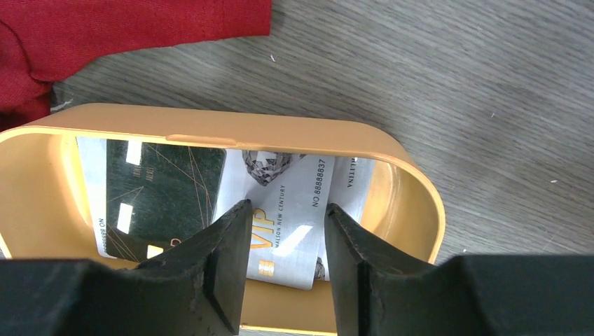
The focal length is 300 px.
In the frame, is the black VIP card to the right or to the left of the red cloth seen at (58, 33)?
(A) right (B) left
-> (A)
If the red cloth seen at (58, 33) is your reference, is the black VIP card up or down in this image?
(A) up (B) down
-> (B)
